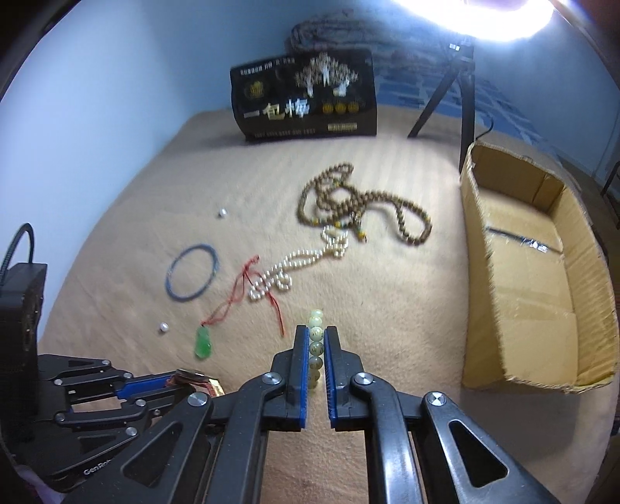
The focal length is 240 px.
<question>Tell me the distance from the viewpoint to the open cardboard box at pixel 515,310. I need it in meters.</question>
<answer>Roughly 0.156 m</answer>
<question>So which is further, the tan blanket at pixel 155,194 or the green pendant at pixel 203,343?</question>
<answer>The tan blanket</answer>
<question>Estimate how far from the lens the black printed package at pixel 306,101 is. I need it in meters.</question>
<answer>Roughly 0.308 m</answer>
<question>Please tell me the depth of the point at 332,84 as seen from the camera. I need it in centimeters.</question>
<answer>Roughly 28.6 cm</answer>
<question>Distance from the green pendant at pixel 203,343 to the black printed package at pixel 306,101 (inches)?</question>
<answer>Roughly 14.3 in</answer>
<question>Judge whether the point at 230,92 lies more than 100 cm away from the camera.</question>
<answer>No</answer>
